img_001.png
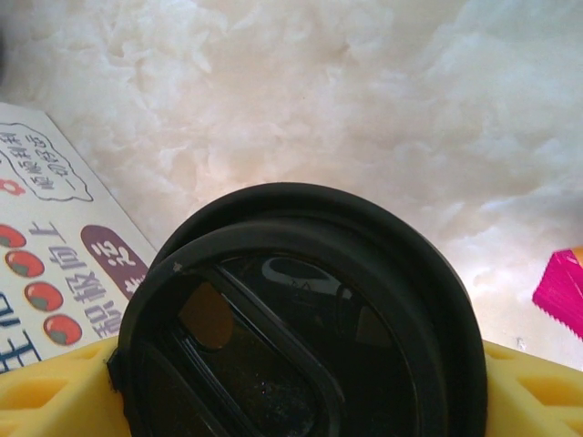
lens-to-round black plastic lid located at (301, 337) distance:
2.8 inches
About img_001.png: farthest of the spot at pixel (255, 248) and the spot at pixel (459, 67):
The spot at pixel (459, 67)
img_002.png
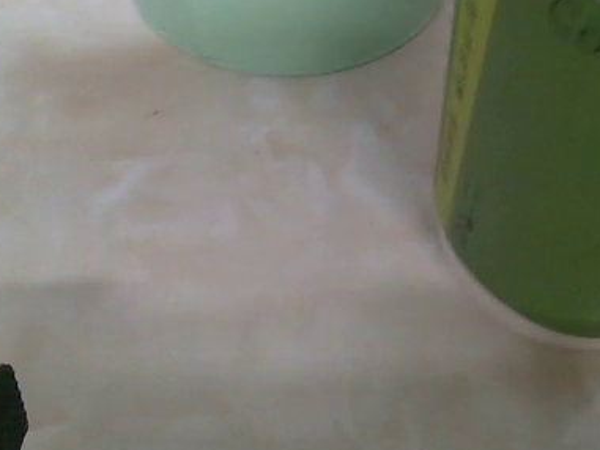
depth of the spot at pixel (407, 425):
5.1 inches
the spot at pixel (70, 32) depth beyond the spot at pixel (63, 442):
2.2 inches
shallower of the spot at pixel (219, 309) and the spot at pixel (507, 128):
The spot at pixel (507, 128)
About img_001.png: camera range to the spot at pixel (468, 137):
7.1 inches
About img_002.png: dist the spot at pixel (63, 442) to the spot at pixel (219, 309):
1.6 inches
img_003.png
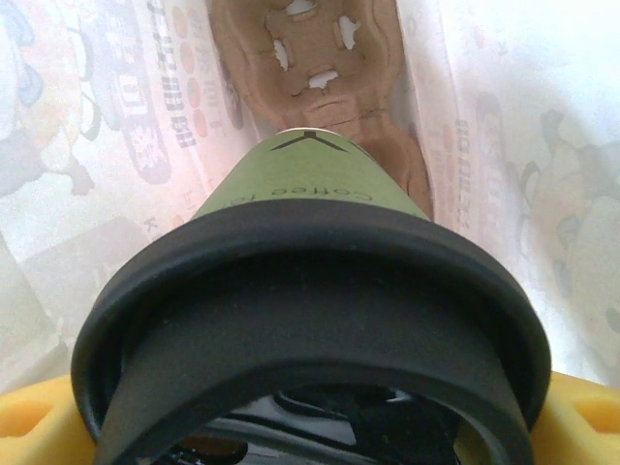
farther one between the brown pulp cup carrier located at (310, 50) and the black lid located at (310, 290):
The brown pulp cup carrier
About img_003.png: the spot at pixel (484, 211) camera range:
6.5 inches
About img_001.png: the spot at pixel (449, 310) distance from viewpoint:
2.7 inches
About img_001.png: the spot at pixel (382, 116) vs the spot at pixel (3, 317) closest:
The spot at pixel (3, 317)
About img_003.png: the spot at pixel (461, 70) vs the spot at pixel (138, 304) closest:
The spot at pixel (138, 304)
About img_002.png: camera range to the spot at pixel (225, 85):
6.9 inches
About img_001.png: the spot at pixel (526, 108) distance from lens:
6.7 inches
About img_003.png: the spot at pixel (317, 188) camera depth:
2.8 inches
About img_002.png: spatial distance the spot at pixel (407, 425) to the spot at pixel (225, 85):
4.0 inches
